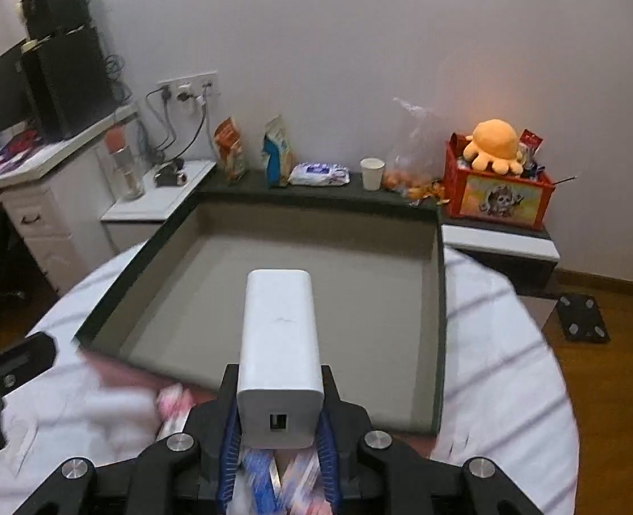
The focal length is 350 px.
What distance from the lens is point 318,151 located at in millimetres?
1183

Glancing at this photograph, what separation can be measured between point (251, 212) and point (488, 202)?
0.803 metres

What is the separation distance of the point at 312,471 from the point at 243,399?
0.456 feet

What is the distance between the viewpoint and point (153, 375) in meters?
0.212

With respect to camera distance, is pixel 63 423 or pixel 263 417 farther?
pixel 63 423

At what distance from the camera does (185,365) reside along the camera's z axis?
0.271 metres

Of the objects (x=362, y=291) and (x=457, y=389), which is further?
(x=362, y=291)

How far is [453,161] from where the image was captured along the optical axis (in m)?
0.963

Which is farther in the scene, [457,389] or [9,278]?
[9,278]

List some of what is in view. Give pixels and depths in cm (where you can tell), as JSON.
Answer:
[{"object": "tray", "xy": [438, 332], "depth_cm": 24.1}, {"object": "red box", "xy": [498, 195], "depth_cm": 91.3}, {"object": "low dark shelf", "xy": [328, 190]}]

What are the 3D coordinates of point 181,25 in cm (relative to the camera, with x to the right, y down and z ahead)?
(-42.6, -80.9, 94.0)

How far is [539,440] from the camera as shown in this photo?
204 mm

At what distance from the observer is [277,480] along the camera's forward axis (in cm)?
19.3

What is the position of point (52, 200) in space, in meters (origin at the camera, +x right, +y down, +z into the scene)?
(-0.779, -0.193, 0.820)

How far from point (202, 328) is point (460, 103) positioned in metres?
1.042

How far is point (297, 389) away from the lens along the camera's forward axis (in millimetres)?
87

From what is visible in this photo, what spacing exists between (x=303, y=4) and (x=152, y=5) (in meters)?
0.533

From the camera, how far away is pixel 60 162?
33.38 inches
